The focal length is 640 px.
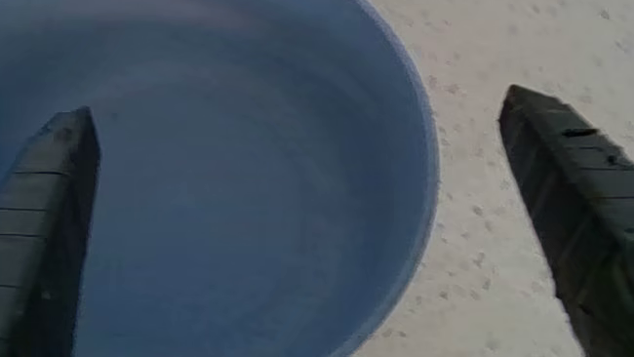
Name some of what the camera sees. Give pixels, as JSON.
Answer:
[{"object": "bowl", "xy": [173, 175]}]

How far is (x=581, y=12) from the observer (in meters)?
0.250

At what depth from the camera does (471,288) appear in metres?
0.194

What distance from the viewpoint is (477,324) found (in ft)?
0.624

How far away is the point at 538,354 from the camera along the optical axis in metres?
0.190

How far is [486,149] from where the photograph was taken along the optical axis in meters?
0.216

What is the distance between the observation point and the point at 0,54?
5.73 inches
